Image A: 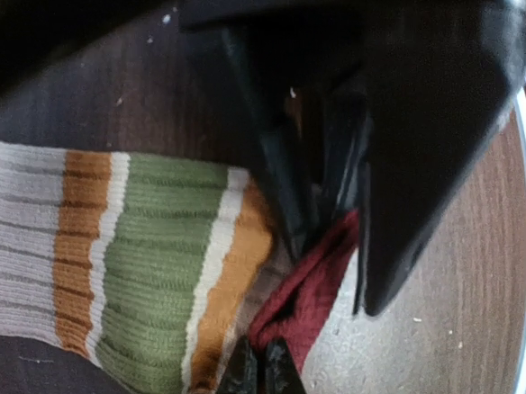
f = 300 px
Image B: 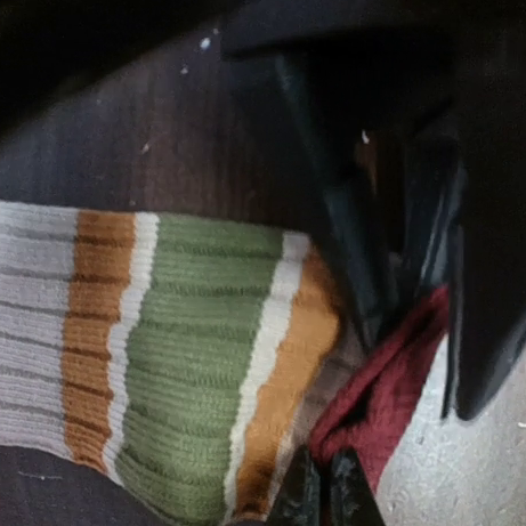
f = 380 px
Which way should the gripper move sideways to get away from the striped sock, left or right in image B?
Right.
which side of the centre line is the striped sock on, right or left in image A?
Left.
